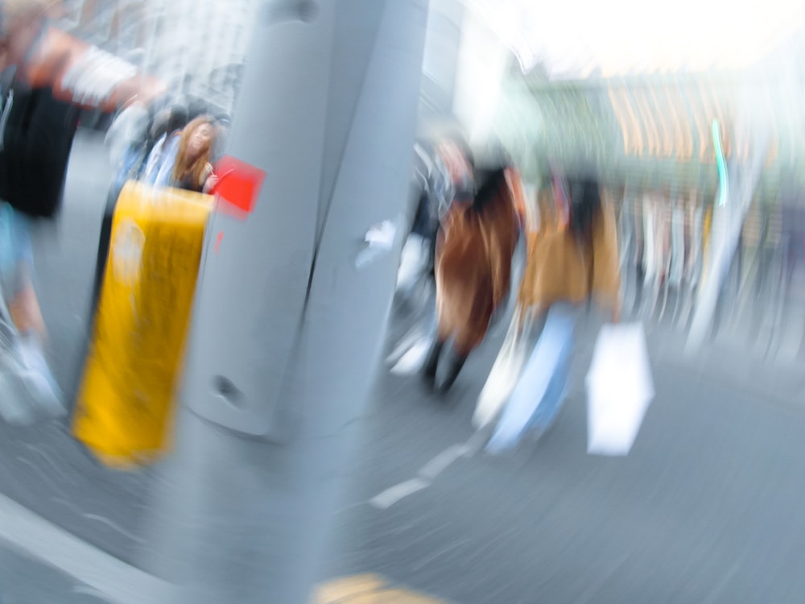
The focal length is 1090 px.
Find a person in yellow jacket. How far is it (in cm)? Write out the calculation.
Location: (561, 298)
Edge pixels: (515, 445), (595, 179)
Apparent span = √((595 − 515)² + (445 − 179)²) = 278 px
True span ≈ 113.3 cm
Distance = focal length × true span ÷ apparent span = 1090 × 113.3 ÷ 278 = 444.2 cm
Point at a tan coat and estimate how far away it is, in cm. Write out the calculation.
Location: (571, 264)
Edge pixels: (520, 287), (617, 246)
Apparent span = √((617 − 520)² + (287 − 246)²) = 105 px
True span ≈ 42.8 cm
Distance = focal length × true span ÷ apparent span = 1090 × 42.8 ÷ 105 = 444.3 cm
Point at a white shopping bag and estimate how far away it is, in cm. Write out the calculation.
Location: (617, 389)
Edge pixels: (609, 455), (625, 323)
Apparent span = √((625 − 609)² + (455 − 323)²) = 133 px
True span ≈ 56.9 cm
Distance = focal length × true span ÷ apparent span = 1090 × 56.9 ÷ 133 = 466.3 cm
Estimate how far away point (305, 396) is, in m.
4.14
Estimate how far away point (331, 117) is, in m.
3.97
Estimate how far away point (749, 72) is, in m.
3.88
